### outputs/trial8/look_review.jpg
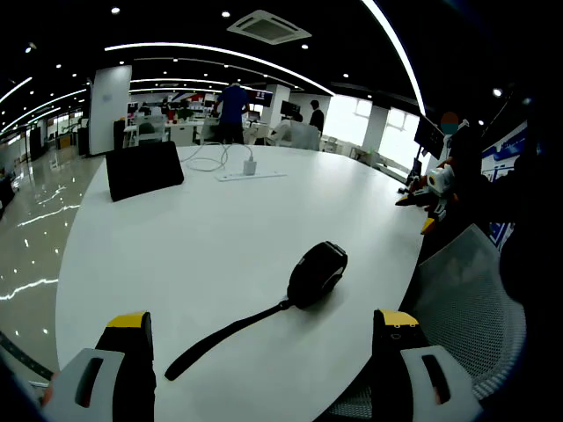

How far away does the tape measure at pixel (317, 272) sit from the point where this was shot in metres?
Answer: 0.21 meters
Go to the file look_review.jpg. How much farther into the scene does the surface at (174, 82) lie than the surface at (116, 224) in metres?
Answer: 4.46 meters
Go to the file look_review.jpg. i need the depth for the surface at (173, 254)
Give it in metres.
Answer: 0.28 meters
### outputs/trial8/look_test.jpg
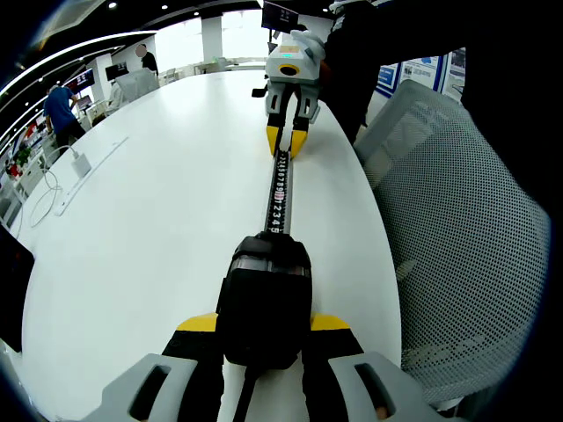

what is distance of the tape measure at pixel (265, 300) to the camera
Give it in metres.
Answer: 0.07 meters
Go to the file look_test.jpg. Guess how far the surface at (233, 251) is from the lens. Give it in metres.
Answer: 0.18 meters
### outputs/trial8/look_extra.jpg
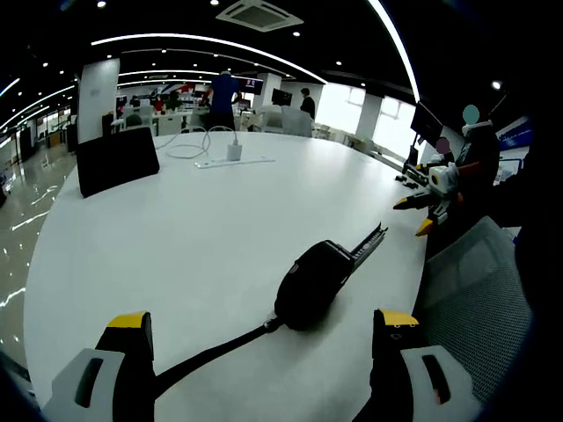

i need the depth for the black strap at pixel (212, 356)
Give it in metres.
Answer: 0.14 meters
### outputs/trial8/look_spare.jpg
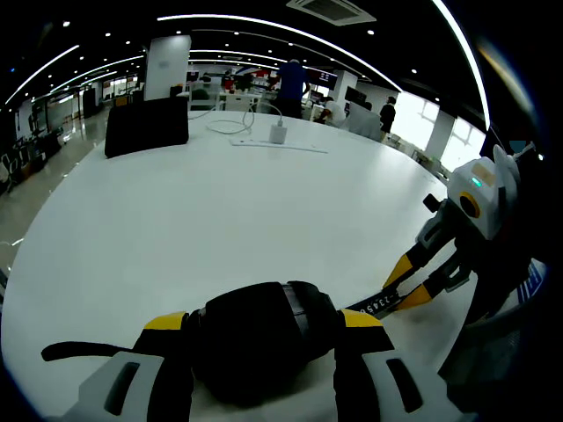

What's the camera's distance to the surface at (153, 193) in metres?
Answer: 0.24 meters
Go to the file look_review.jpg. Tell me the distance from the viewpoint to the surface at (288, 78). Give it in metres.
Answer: 4.74 meters
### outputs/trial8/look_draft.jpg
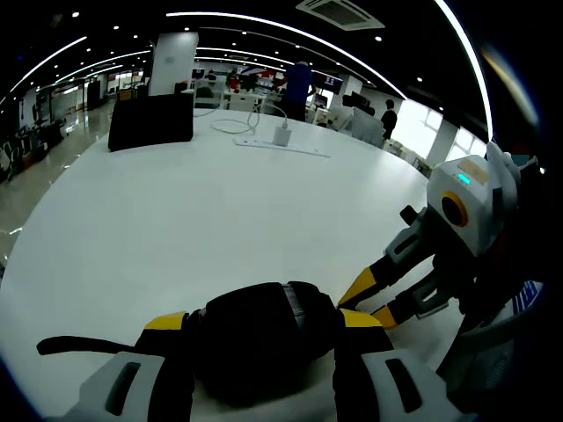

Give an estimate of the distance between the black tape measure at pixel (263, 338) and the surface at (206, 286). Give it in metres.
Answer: 0.11 meters
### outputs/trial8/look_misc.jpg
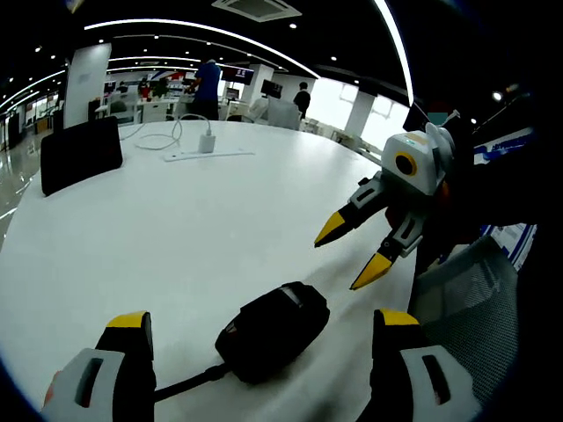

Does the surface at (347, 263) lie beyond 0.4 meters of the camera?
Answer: no
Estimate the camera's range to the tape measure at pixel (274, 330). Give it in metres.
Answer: 0.09 meters
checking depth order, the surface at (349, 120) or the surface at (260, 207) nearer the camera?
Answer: the surface at (260, 207)
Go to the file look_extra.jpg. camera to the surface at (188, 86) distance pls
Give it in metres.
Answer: 4.87 meters
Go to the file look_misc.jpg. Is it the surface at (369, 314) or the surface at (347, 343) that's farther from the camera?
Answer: the surface at (369, 314)
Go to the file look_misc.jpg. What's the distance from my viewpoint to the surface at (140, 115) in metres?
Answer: 2.04 meters
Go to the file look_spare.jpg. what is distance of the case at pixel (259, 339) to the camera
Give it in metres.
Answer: 0.06 meters
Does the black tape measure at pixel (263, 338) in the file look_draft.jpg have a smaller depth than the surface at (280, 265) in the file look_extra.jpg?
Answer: yes
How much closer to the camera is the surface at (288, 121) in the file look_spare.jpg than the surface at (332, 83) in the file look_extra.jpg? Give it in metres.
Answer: 3.88 meters
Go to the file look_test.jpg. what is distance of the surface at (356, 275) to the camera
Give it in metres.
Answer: 0.17 meters
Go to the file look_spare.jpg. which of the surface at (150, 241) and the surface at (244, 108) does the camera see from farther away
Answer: the surface at (244, 108)
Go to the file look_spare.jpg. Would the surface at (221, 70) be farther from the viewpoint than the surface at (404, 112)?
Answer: yes
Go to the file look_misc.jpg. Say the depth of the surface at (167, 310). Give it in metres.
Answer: 0.15 meters
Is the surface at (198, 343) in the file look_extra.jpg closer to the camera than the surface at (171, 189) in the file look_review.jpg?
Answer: yes
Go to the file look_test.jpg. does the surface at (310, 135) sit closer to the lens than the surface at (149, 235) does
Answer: no
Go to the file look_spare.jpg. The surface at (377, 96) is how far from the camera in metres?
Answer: 4.53 meters
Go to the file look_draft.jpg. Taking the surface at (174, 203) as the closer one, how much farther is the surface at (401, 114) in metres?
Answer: 3.89 meters
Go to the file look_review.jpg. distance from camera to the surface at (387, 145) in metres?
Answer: 4.43 meters
